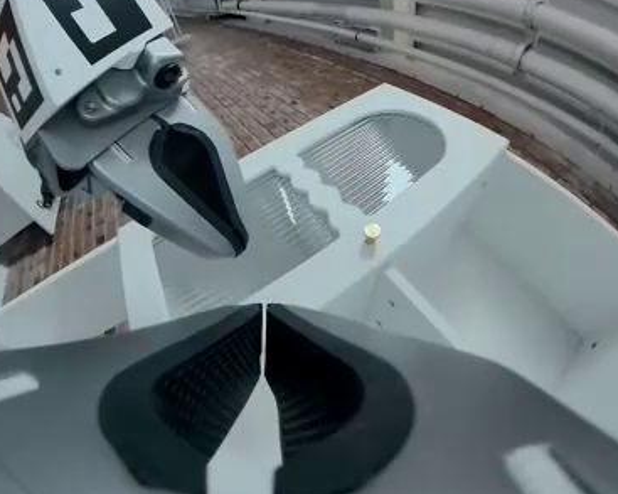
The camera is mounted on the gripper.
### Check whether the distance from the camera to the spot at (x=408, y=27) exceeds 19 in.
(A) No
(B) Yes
B

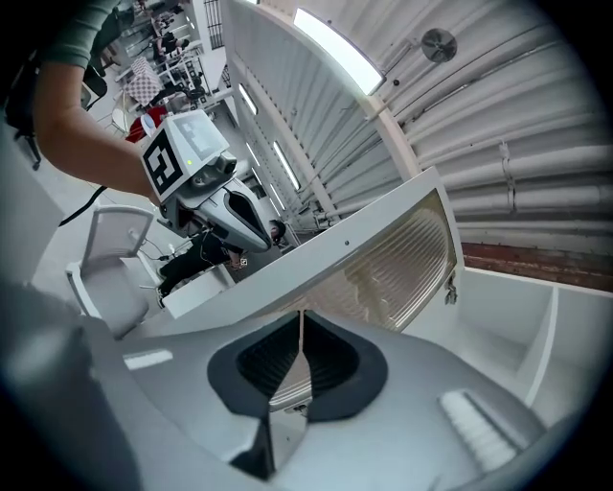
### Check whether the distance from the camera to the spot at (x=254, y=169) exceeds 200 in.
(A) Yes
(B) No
B

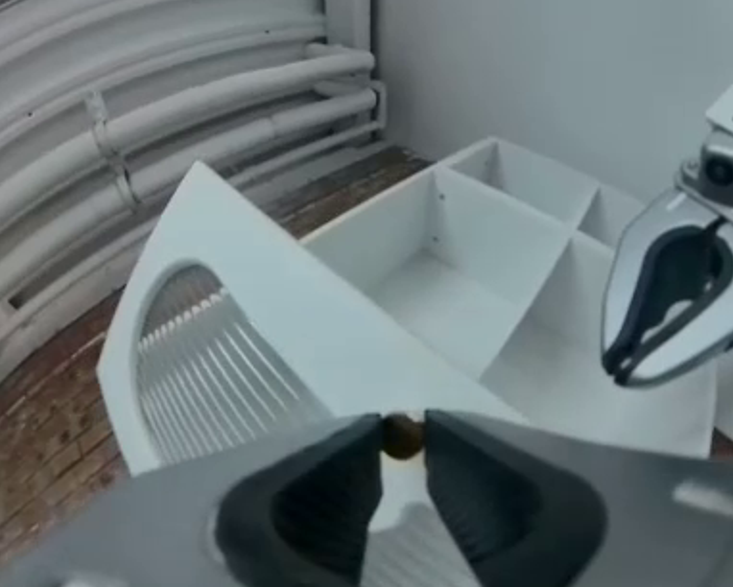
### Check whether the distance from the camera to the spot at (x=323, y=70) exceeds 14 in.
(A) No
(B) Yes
B

